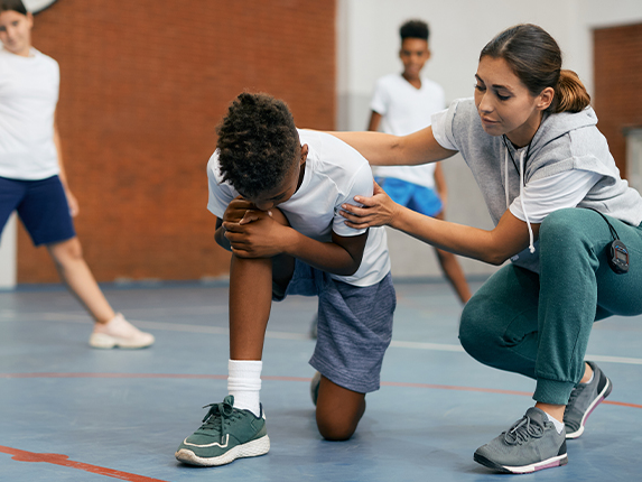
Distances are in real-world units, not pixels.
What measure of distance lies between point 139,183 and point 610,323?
493 centimetres

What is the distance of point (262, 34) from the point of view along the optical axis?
30.6ft

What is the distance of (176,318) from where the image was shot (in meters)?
5.21

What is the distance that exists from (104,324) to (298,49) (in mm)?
6450

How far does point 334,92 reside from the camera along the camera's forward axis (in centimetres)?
1010

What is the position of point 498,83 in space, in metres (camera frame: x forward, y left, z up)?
(1.85, -0.38, 0.34)

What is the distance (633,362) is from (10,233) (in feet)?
18.8

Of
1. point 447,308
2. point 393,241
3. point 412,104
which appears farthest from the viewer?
point 393,241

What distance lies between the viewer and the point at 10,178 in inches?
139

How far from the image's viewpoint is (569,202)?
191 centimetres

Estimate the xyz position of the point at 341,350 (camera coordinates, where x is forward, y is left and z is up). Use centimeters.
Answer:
(220, -5, -28)

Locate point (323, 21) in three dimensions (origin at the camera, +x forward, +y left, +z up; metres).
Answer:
(9.95, -0.02, 2.59)

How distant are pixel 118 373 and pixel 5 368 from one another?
1.53ft

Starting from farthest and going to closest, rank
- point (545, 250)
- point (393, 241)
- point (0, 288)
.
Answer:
point (393, 241) > point (0, 288) > point (545, 250)

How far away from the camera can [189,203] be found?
28.9 ft

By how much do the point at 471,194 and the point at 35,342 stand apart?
8537 millimetres

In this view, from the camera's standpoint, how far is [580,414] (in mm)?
2158

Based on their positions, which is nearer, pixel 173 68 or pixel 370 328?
pixel 370 328

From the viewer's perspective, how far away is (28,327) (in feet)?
14.9

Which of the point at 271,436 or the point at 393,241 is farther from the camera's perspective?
the point at 393,241

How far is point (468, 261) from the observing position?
11.7 metres

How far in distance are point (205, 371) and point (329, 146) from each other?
1423 millimetres

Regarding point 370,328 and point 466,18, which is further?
point 466,18
